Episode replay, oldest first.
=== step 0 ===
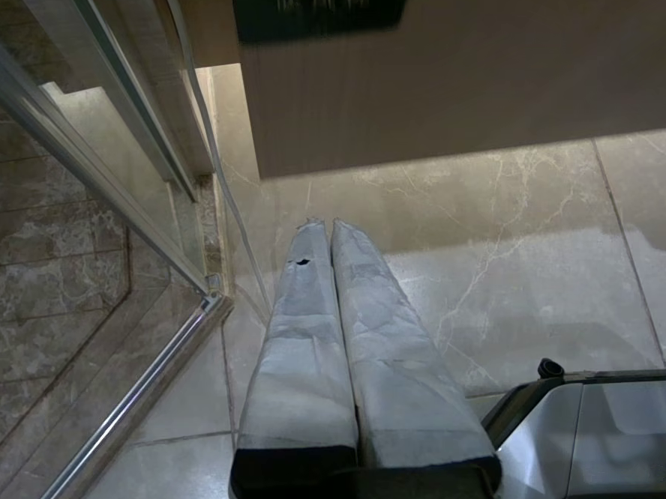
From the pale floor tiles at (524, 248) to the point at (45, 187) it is sixty-nine centimetres.
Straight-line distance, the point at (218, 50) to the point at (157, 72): nine centimetres.
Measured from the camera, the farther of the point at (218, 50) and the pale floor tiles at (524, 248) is the pale floor tiles at (524, 248).
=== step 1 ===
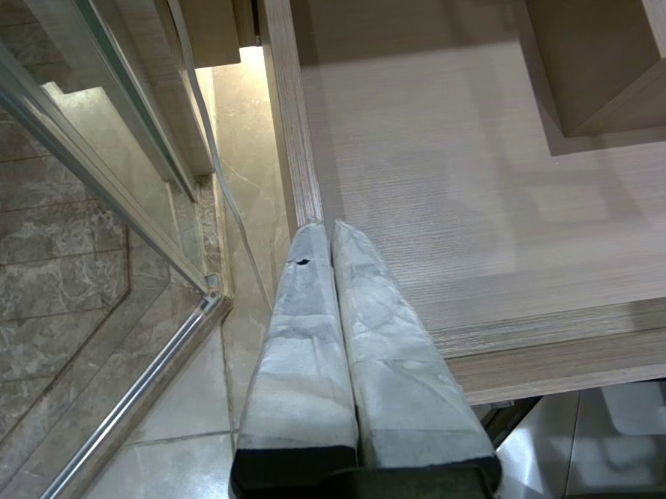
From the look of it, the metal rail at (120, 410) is fifty-eight centimetres from the camera.
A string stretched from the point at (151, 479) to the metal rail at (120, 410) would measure ten centimetres.
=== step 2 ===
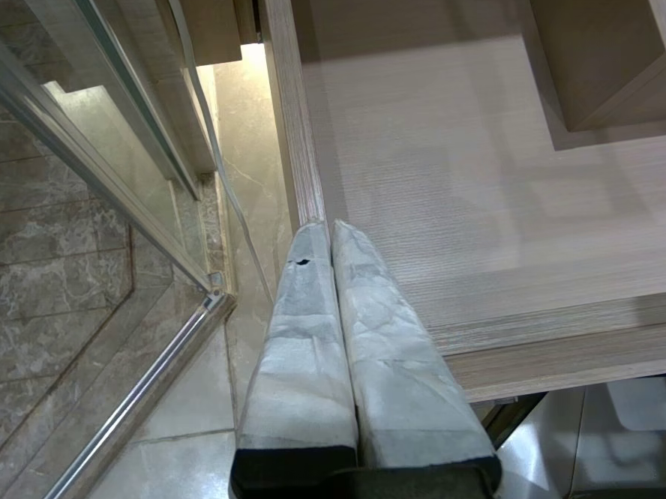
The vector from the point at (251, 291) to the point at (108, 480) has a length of thirty centimetres.
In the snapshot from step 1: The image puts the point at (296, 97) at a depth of thirty-three centimetres.
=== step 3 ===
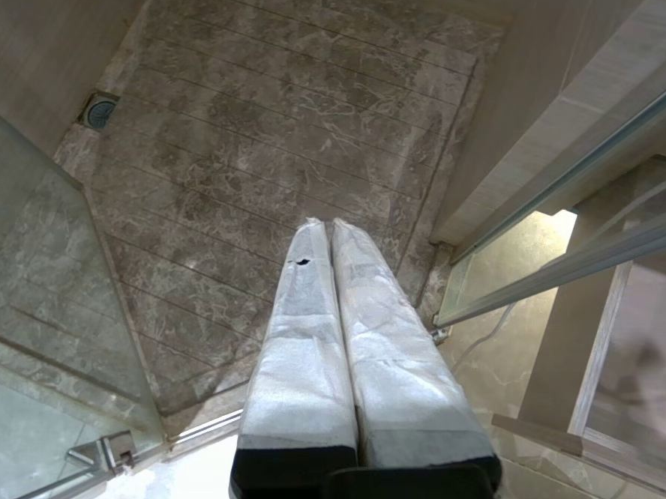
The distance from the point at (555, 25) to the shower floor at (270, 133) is sixty centimetres.
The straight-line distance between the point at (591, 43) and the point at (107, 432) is eighty-nine centimetres.
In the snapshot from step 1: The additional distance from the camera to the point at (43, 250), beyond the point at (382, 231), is twenty centimetres.
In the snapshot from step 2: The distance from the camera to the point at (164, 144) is fifty centimetres.
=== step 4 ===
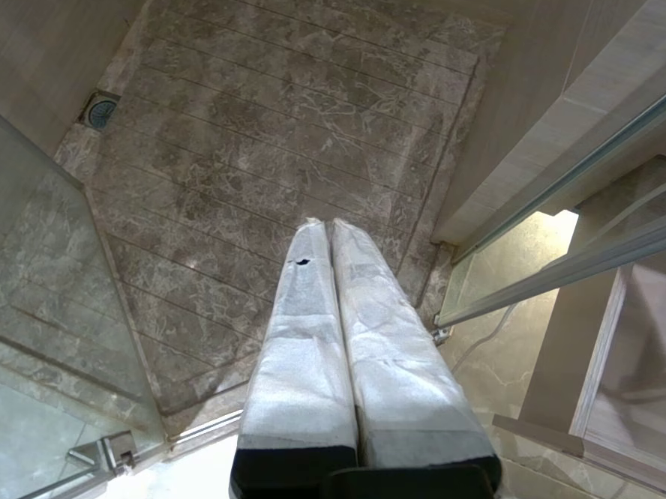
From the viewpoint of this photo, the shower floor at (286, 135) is one hundred eight centimetres away.
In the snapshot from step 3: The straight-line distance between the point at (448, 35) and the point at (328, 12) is twenty-eight centimetres.
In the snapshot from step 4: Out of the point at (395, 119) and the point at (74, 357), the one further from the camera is the point at (395, 119).
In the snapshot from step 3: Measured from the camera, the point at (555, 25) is sixty-five centimetres away.
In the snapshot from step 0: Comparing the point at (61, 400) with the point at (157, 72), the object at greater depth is the point at (61, 400).
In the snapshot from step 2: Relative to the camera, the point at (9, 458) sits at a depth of fifty-seven centimetres.
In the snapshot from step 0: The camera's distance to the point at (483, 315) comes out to sixty-nine centimetres.
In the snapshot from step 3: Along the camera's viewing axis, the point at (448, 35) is one hundred eighteen centimetres out.
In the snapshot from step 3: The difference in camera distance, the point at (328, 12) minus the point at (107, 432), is thirty-five centimetres.
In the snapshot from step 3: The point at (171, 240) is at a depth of one hundred centimetres.
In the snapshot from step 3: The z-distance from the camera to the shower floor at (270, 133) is one hundred eight centimetres.
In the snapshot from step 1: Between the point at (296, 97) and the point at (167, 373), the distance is forty-two centimetres.
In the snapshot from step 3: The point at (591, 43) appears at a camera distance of forty-eight centimetres.
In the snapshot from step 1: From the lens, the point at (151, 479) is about fifty-nine centimetres away.
